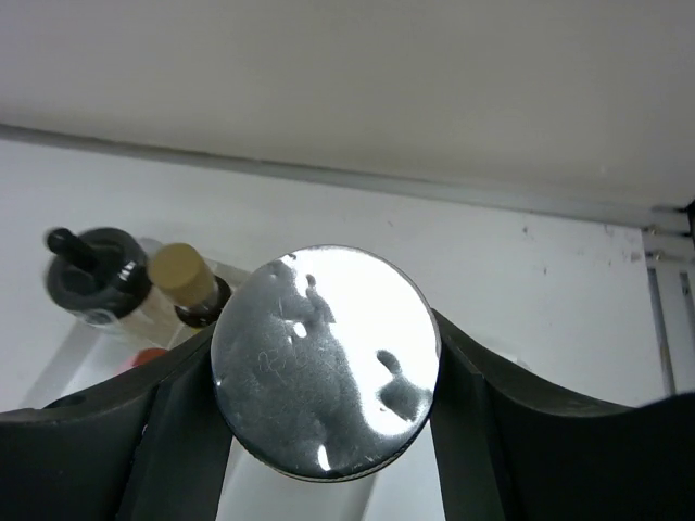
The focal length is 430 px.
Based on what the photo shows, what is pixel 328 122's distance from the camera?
1.331 ft

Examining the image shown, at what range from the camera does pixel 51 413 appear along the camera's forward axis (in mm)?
64

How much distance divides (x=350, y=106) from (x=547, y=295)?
24.4 cm

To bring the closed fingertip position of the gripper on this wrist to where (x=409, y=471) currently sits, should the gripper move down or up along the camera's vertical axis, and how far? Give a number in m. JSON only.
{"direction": "down", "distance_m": 0.130}

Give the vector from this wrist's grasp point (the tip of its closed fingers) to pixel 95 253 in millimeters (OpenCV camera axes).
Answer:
(-157, -26, 121)

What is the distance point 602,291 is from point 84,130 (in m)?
0.56

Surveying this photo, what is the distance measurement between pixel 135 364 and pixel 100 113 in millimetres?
332

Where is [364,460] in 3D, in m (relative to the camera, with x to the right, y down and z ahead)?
(0.003, 0.043, 0.094)

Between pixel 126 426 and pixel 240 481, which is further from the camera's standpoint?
pixel 240 481

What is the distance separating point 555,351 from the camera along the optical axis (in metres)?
0.35

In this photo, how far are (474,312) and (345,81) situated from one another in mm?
226

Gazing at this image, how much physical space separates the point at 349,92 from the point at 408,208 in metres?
0.12

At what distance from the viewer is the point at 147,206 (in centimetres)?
43.1

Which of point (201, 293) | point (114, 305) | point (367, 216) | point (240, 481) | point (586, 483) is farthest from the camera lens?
point (367, 216)

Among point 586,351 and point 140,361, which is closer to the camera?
point 140,361

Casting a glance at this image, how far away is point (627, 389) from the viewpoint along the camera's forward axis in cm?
33.7

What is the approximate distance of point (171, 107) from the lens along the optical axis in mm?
426

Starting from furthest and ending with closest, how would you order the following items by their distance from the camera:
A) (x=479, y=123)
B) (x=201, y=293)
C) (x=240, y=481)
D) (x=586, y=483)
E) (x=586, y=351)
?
(x=479, y=123) → (x=586, y=351) → (x=240, y=481) → (x=201, y=293) → (x=586, y=483)

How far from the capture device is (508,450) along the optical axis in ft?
0.21

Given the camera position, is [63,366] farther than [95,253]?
Yes

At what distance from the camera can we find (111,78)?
0.41 meters

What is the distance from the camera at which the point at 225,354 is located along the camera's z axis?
0.335ft

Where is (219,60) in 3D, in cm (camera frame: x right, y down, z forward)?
(-11.1, -17.5, 36.6)

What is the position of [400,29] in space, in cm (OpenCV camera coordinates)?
(3.7, -17.3, 31.5)

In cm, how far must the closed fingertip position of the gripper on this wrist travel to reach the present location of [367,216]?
28.2

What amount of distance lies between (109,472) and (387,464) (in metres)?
0.06

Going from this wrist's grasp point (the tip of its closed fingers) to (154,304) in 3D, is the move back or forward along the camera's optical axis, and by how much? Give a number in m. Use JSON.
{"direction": "forward", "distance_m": 0.149}
